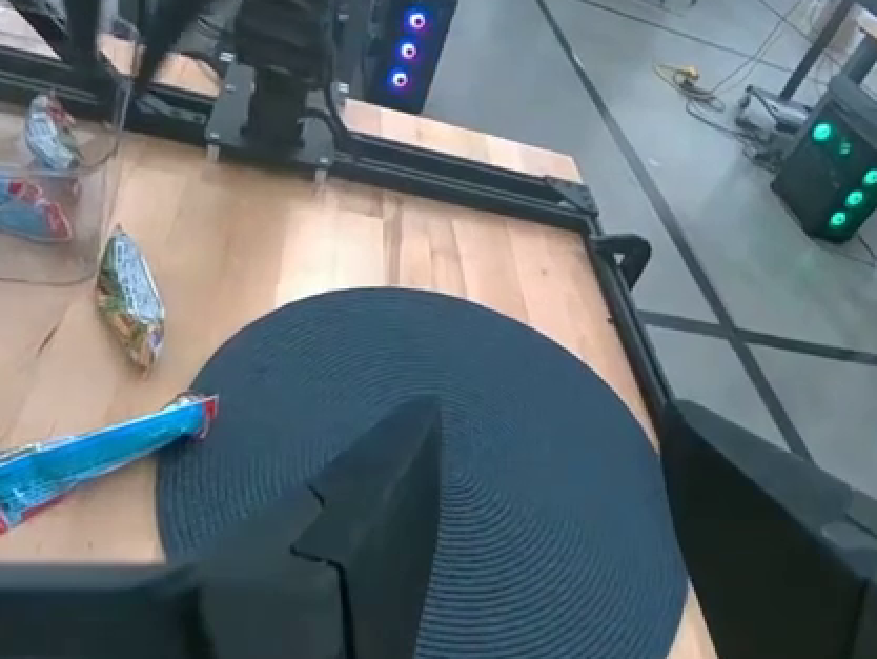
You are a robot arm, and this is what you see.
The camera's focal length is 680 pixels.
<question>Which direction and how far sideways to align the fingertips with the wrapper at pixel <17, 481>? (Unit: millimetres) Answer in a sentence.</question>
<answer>With respect to the gripper tips, the lateral displacement of the wrapper at pixel <17, 481> is 262 mm left.</answer>
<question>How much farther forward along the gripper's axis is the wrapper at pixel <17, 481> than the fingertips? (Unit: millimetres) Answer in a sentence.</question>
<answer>The wrapper at pixel <17, 481> lies ahead of the gripper tips, along the gripper axis, by 216 mm.</answer>
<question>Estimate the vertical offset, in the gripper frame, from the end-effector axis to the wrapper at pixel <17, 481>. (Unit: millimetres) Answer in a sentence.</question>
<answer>The up/down move of the end effector in its own frame that lines it up with the wrapper at pixel <17, 481> is 154 mm down.</answer>
